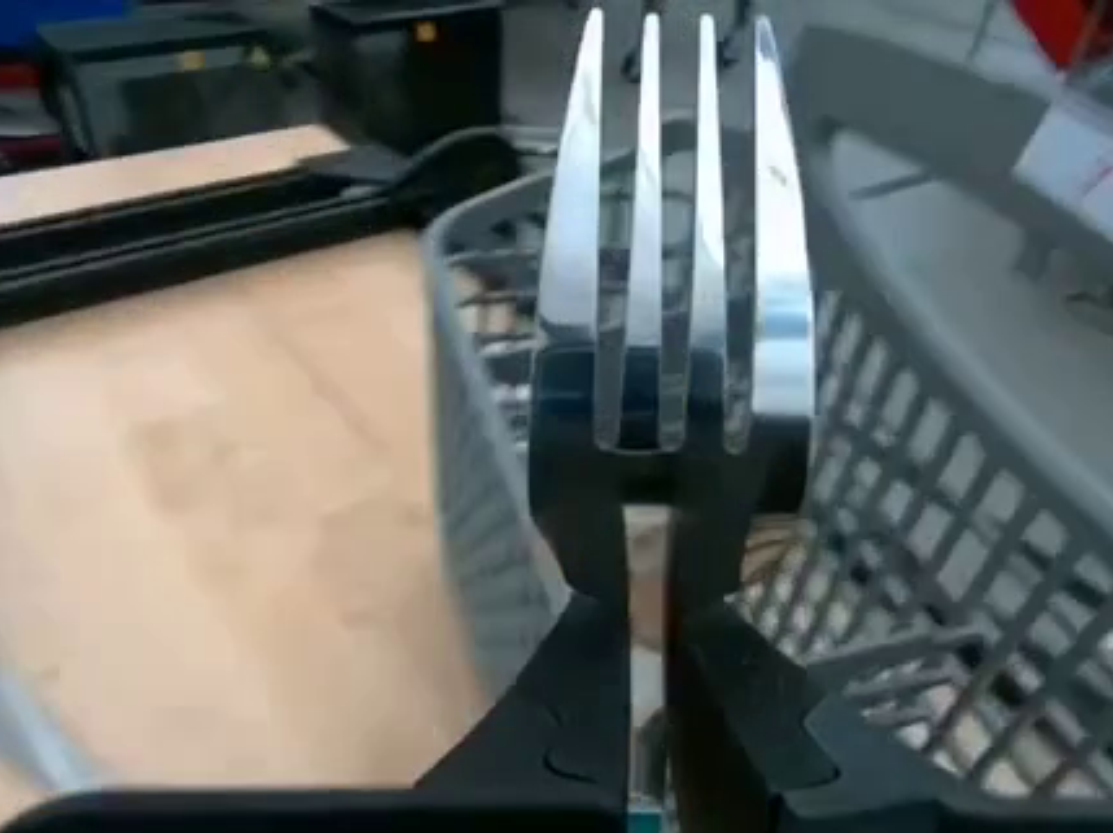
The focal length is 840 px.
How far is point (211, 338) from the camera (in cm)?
42.7
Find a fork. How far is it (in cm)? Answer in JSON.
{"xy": [670, 406], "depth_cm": 8.6}
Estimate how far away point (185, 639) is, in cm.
29.2
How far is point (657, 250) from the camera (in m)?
0.09
